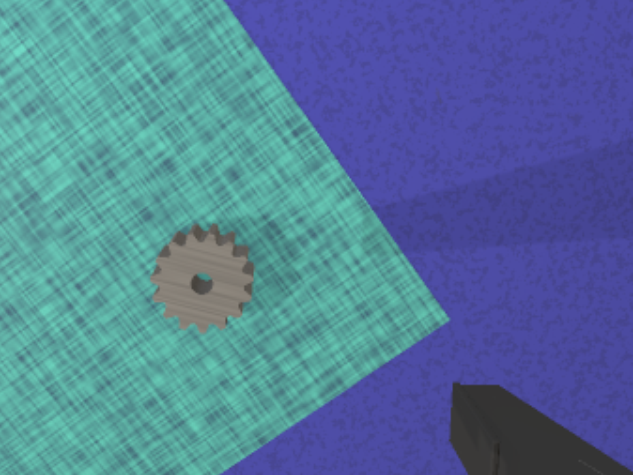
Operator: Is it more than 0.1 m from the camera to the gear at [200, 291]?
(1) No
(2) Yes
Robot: (2)
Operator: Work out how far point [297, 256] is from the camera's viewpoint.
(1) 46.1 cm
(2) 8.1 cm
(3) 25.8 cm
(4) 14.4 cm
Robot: (3)
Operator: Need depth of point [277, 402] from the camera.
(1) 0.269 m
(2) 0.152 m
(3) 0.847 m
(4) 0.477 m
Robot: (1)
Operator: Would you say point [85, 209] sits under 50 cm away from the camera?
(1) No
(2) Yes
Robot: (2)
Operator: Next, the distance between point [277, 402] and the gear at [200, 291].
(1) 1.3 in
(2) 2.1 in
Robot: (2)
